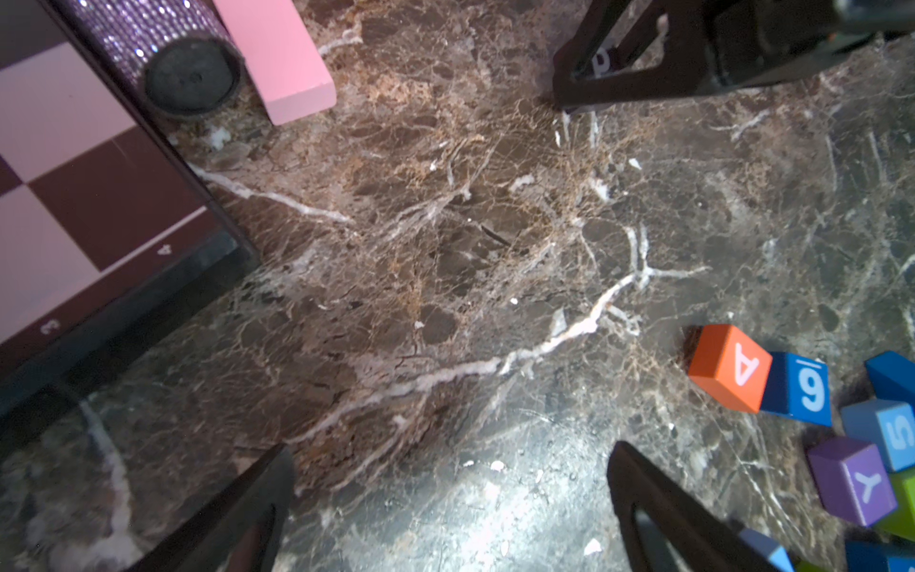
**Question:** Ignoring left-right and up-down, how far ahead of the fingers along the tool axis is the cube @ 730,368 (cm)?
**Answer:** 5.7 cm

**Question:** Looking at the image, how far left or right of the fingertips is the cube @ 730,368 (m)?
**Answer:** Right 0.135 m

